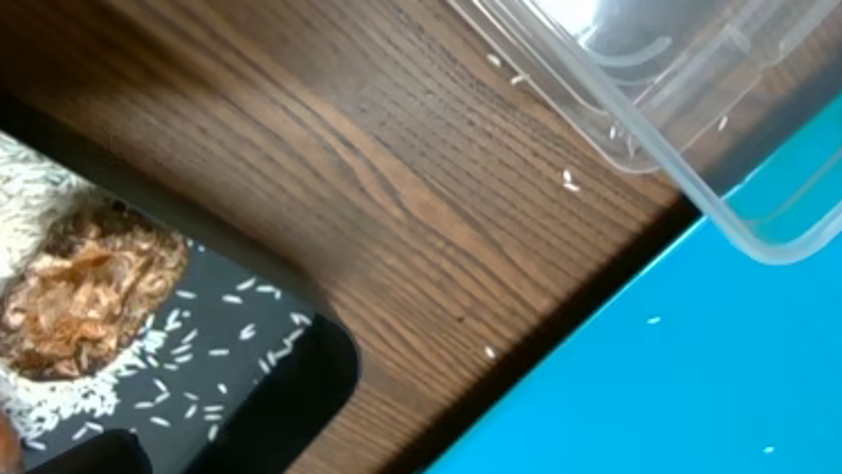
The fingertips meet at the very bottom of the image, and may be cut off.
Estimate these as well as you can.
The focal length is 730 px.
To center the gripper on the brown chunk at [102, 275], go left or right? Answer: left
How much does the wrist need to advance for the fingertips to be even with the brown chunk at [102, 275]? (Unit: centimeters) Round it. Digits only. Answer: 12
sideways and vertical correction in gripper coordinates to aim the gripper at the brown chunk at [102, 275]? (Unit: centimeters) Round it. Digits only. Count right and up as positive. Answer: [-12, -4]
